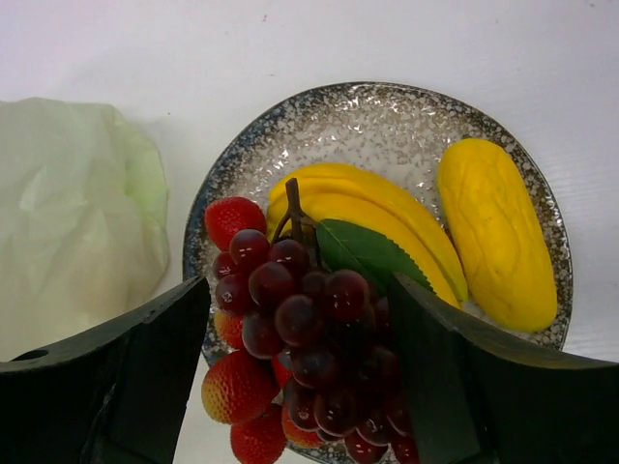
**Question:** In this picture, how far from the camera is the surface at <497, 216> in cm?
**Answer:** 21.2 cm

**Question:** How far does the surface at <449, 61> lie from the point of view of this shot in cm?
**Answer:** 27.5 cm

**Question:** Depth estimate for the surface at <347, 192>, please. (in cm)
**Answer:** 21.6 cm

